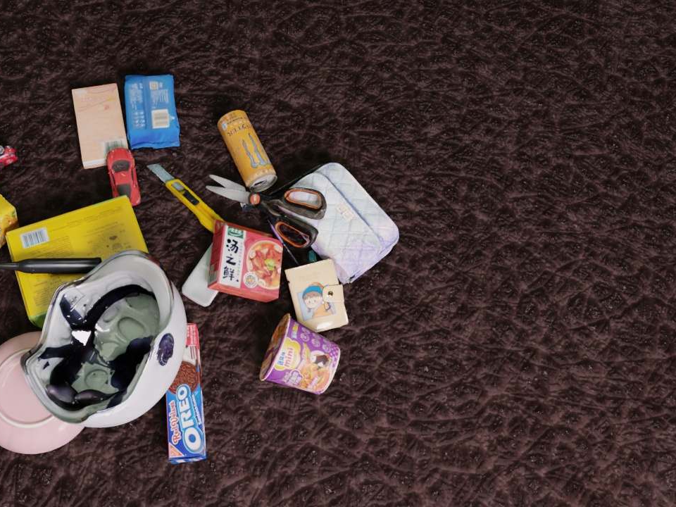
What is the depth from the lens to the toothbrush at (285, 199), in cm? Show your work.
Edge pixels: (244, 208), (336, 173)
Actual size across the line of sight ≈ 17.8 cm
Size in the image = √((336 - 244)² + (208 - 173)²) = 98 px
Focal length ≈ 650 px
Distance from the camera = focal length · actual size / size in the image = 650 · 17.8 / 98 = 118.1 cm
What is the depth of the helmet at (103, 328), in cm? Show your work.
Edge pixels: (112, 255), (112, 427)
Actual size across the line of sight ≈ 25.2 cm
Size in the image = 427 - 255 = 172 px
Distance from the camera = focal length · actual size / size in the image = 650 · 25.2 / 172 = 95.2 cm
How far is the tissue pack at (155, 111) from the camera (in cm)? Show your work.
Edge pixels: (151, 75), (151, 148)
Actual size across the line of sight ≈ 13.3 cm
Size in the image = 148 - 75 = 73 px
Distance from the camera = focal length · actual size / size in the image = 650 · 13.3 / 73 = 118.4 cm
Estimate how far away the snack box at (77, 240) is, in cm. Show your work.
Edge pixels: (17, 280), (144, 240)
Actual size across the line of sight ≈ 22.0 cm
Size in the image = √((144 - 17)² + (280 - 240)²) = 133 px
Distance from the camera = focal length · actual size / size in the image = 650 · 22.0 / 133 = 107.5 cm
